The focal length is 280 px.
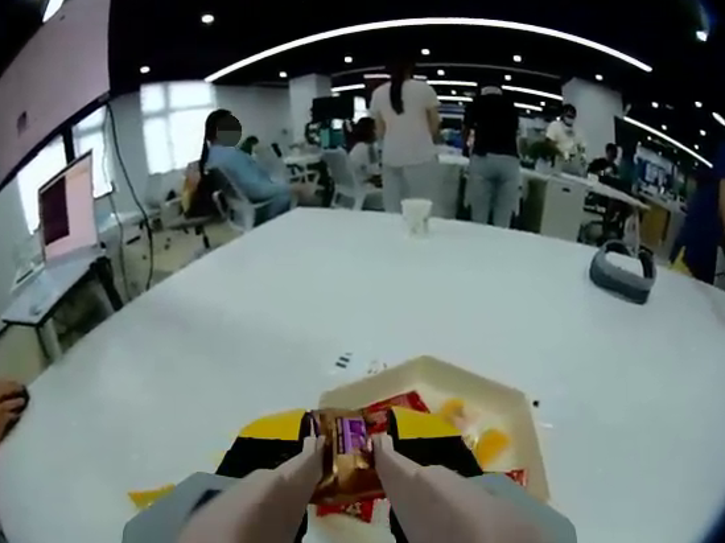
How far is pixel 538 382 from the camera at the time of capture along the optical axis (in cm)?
26.1

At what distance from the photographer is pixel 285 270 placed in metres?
0.538

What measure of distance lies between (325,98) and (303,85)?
101.91 inches

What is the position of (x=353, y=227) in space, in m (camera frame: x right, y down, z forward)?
(-0.024, -0.116, 0.741)

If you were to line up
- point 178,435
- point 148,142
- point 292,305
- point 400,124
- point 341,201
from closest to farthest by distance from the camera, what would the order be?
1. point 178,435
2. point 292,305
3. point 400,124
4. point 341,201
5. point 148,142

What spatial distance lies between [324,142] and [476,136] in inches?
91.11

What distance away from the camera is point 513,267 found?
512 millimetres

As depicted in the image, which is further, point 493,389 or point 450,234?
point 450,234

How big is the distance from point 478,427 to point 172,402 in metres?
0.332

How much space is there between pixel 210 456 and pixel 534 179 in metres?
2.924

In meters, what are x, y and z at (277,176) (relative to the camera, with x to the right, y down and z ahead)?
(-0.807, -0.926, 2.509)

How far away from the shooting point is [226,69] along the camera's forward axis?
3524mm

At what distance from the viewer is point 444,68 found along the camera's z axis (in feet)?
15.148

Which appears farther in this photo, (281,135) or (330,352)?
(281,135)

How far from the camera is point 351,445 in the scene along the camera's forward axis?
0.301 ft

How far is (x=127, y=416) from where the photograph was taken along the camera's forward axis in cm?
21.3

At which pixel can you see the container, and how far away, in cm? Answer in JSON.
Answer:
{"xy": [519, 419], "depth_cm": 20.1}

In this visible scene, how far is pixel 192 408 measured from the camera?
24.5cm
